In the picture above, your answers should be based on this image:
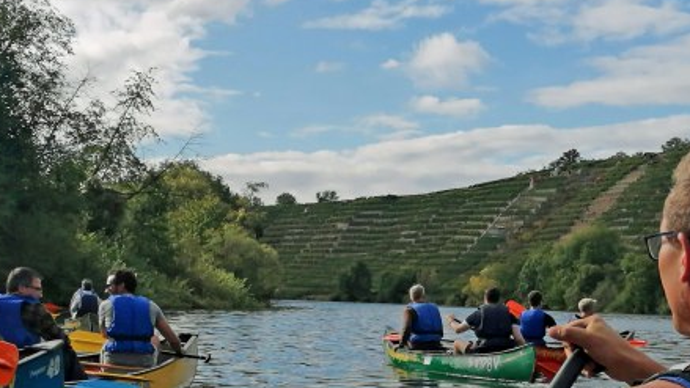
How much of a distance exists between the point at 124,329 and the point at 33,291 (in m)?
2.48

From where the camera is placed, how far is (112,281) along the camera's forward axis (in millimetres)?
15448

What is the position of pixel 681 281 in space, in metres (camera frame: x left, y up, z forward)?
(-0.63, -0.16, 2.14)

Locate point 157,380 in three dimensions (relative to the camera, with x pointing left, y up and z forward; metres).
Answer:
(2.39, -2.39, 14.94)

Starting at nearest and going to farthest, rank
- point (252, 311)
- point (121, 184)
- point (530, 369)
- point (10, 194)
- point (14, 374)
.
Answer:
1. point (14, 374)
2. point (530, 369)
3. point (10, 194)
4. point (121, 184)
5. point (252, 311)

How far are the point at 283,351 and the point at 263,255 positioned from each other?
4278cm

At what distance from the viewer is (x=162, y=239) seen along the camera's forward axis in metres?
53.7

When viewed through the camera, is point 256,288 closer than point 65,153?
No

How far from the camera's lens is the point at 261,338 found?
32775 millimetres

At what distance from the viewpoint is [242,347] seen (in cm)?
2796

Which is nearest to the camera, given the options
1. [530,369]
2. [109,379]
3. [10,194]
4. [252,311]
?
[109,379]

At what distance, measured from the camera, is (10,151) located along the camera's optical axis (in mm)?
42227

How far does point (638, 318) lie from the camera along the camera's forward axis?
65051 millimetres

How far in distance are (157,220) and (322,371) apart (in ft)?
103

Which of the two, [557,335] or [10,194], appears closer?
[557,335]

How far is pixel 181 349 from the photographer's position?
15974mm

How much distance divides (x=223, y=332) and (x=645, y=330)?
18119 mm

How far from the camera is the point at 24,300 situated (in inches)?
501

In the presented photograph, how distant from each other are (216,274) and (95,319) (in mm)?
39869

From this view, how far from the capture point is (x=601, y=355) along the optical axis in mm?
2618

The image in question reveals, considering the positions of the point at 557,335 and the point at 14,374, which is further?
the point at 14,374

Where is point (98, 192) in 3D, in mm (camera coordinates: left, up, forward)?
(9987, 38, 48042)

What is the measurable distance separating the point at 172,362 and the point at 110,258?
33.3 m
